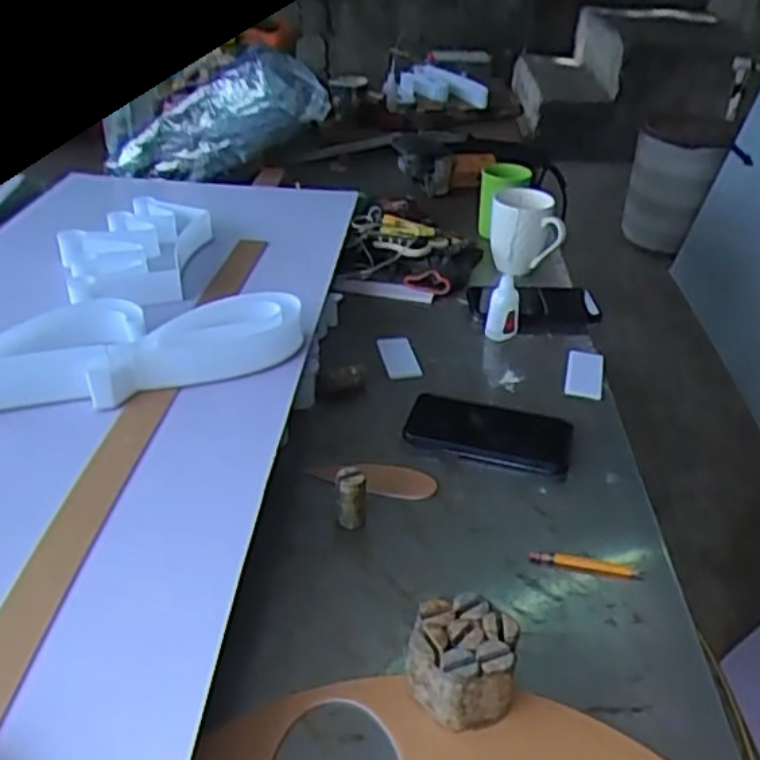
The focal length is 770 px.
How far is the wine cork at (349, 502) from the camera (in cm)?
66.0
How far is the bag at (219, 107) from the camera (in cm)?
121.7
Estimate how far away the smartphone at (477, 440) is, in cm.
77.5
